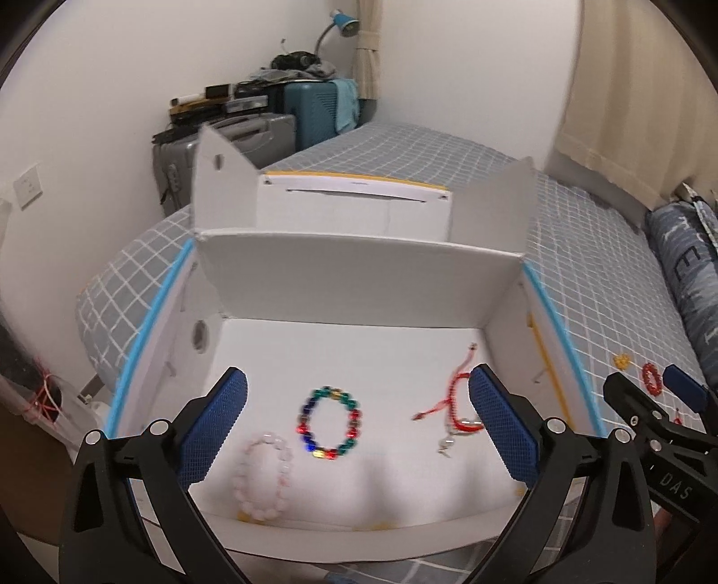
Between pixel (188, 383) and pixel (151, 134), what's closest to the camera? Use a full sentence. Comparing how far pixel (188, 383) and pixel (151, 134) are from the camera, the nearer is pixel (188, 383).
Estimate the distance between the camera and pixel (492, 272). Tell me briefly. Pixel (492, 272) lies at roughly 26.5 centimeters from the camera.
the depth at pixel (381, 334)? Tell me briefly. The z-distance from the camera to pixel (381, 334) is 31.4 centimeters.
How far away does pixel (457, 138) sit from the point where this was shot? Use a full sentence. The estimated depth of pixel (457, 138) from the camera is 100.6 centimeters.
Can you estimate how far pixel (151, 134) is from pixel (457, 138)? Tell me briefly. Pixel (457, 138) and pixel (151, 134) sit about 117.4 centimeters from each other.
Tell me how far into the scene pixel (550, 339) sits, measured from the camera. Use a full sentence. Relative to the camera, pixel (550, 339) sits at a depth of 20.2 centimeters.
